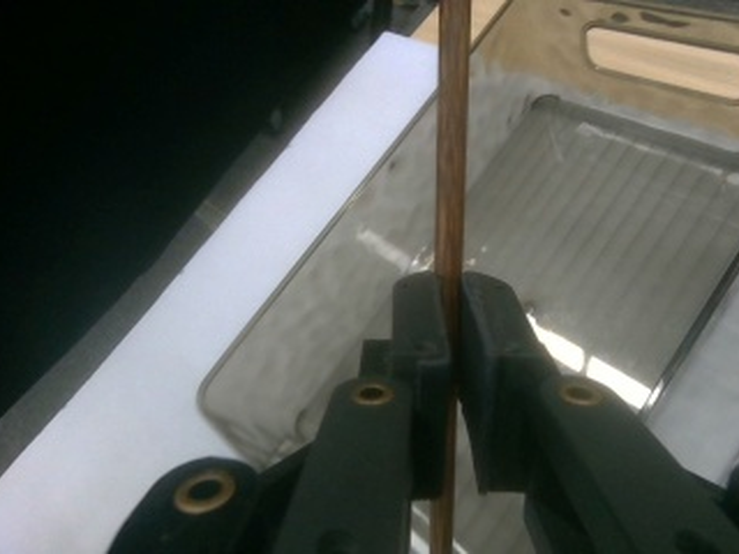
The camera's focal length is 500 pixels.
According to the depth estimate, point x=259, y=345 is 24.1cm from the camera.
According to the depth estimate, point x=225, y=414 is 23.0cm from the camera.
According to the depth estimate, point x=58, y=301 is 116.8cm from the camera.
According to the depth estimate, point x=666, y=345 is 21.9cm from the camera.
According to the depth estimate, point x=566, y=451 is 5.9cm from the camera.
